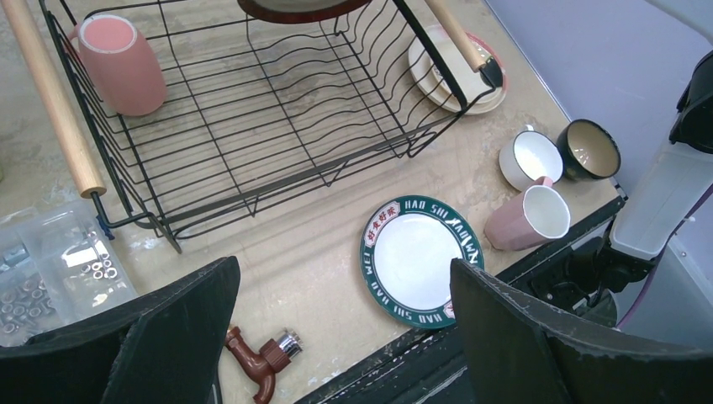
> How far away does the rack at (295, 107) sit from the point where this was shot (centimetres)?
59.5 centimetres from the camera.
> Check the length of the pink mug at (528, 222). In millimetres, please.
It comes to about 126 millimetres.
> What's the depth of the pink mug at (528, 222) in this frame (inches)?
Around 19.8 inches.
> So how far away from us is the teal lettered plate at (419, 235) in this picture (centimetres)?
About 56.8 centimetres from the camera.
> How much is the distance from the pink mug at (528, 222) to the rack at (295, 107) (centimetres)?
~39.8 centimetres
